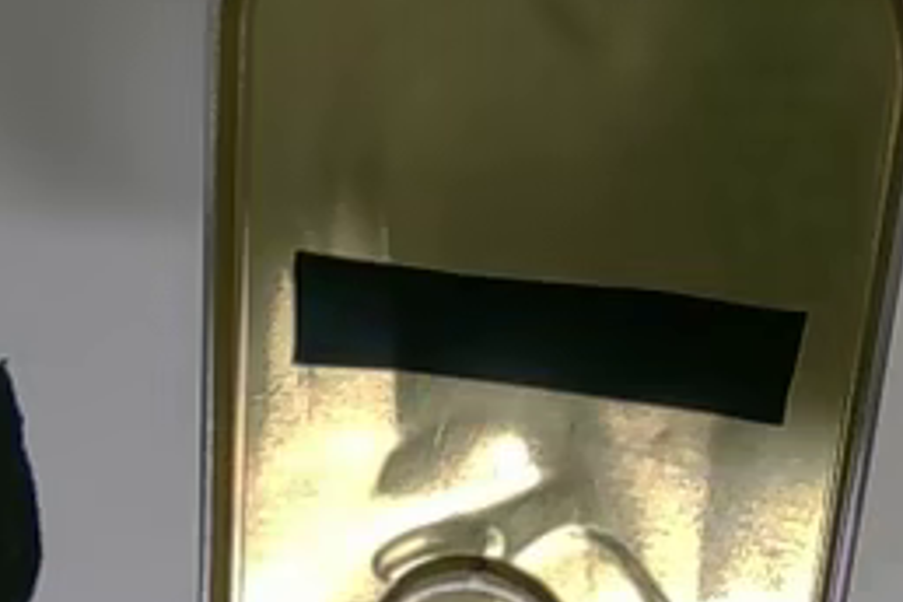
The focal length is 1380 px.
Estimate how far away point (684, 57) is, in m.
0.110
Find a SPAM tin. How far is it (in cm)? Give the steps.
Pixel: (558, 99)
Opposite edges: (203, 356), (872, 422)
Span in the image = √((872 − 203)² + (422 − 356)²) = 672 px
Actual span ≈ 5.9 cm
Distance from the camera = focal length × actual span / span in the image = 1380 × 5.9 / 672 = 12.1 cm
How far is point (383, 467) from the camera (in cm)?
12.4
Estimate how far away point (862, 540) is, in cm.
16.9
